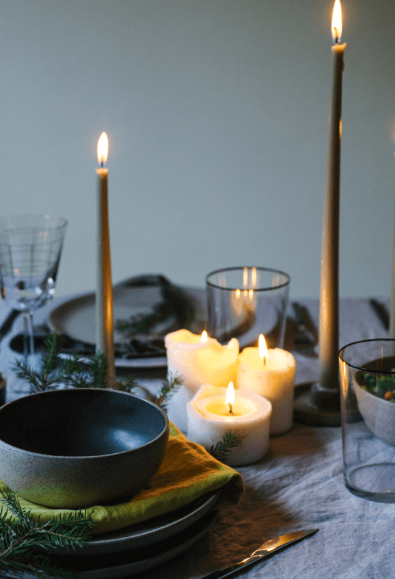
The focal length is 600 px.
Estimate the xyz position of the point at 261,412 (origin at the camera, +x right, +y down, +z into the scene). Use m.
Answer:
(0.06, 0.11, 0.55)

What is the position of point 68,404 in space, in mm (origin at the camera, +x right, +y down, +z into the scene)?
(-107, 96, 494)

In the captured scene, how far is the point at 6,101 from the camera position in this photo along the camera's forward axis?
6.00 feet

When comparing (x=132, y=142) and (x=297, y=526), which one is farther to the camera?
(x=132, y=142)

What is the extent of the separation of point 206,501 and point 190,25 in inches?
62.3

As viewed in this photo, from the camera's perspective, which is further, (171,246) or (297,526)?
(171,246)

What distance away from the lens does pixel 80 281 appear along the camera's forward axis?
6.36ft

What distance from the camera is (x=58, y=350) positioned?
2.11 ft

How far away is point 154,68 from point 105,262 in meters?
1.31

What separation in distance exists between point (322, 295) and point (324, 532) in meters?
0.25

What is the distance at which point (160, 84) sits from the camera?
1.77 m

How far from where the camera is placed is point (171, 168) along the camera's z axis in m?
1.82

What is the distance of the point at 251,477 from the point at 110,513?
18 centimetres

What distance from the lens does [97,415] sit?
496 millimetres

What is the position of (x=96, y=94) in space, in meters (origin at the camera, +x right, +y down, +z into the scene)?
(-0.30, -0.58, 1.80)

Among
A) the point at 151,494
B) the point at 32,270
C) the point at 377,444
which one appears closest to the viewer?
the point at 151,494

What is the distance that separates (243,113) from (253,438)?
4.58 ft

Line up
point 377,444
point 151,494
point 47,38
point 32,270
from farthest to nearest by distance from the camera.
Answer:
point 47,38 → point 32,270 → point 377,444 → point 151,494

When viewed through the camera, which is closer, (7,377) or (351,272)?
(7,377)

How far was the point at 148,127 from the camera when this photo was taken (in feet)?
5.92

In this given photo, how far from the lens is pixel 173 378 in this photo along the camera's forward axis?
60cm

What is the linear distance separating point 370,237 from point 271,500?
1473 millimetres

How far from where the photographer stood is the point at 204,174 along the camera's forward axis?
183 centimetres
